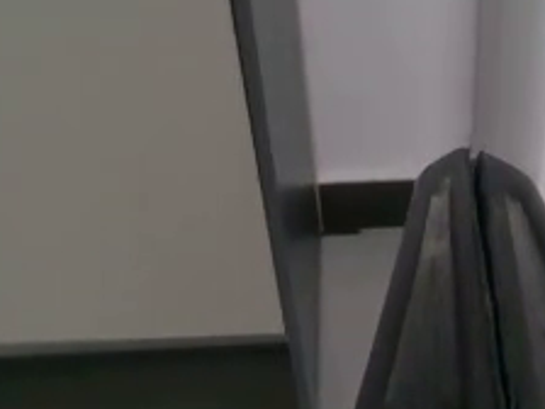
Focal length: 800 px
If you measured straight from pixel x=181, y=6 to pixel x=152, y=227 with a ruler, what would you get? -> 164mm.
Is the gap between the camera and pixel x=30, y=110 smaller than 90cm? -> Yes.
